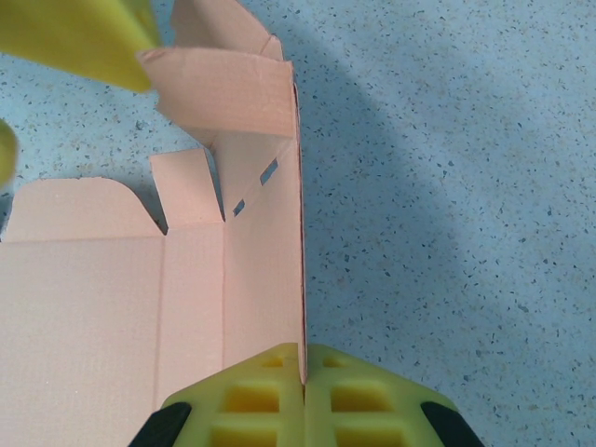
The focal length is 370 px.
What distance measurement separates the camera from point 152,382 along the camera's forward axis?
19.8 cm

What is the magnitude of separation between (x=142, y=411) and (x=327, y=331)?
0.111m

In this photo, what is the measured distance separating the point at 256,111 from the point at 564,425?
10.11 inches

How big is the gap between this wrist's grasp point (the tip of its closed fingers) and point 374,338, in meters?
0.142

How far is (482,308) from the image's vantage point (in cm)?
23.4

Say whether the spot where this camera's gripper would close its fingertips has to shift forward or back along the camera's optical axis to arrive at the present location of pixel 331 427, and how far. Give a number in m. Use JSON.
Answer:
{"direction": "back", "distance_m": 0.036}

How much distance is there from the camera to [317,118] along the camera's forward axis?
26.4cm

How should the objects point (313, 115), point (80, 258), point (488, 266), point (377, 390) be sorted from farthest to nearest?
1. point (313, 115)
2. point (488, 266)
3. point (80, 258)
4. point (377, 390)

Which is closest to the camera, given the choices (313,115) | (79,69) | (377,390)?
(377,390)

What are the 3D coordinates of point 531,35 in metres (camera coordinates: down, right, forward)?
(-0.161, 0.195, 0.304)

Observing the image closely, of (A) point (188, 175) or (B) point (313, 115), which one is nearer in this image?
(A) point (188, 175)

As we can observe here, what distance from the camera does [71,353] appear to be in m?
0.199

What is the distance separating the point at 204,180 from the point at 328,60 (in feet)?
0.467

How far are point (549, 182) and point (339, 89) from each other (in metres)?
0.169

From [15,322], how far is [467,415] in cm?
26.6

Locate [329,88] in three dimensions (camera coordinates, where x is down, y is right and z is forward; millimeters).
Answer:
(-103, 22, 272)

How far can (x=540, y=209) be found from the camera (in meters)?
0.259

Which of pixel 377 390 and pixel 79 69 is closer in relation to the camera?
pixel 377 390

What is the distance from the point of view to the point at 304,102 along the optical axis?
0.875ft

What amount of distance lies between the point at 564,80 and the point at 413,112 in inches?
5.38

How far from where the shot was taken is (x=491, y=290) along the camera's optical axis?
23.8cm

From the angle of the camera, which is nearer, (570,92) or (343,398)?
(343,398)

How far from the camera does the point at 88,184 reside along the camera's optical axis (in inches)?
8.62

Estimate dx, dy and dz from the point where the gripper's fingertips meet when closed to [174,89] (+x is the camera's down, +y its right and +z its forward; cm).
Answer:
(-7.5, -3.8, 1.5)

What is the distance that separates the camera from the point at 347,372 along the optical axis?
2.92 inches

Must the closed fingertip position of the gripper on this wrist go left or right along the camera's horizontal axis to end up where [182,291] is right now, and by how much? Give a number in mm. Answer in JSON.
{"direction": "left", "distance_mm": 69}

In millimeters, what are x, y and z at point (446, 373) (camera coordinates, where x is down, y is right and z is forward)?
(90, 90, 221)
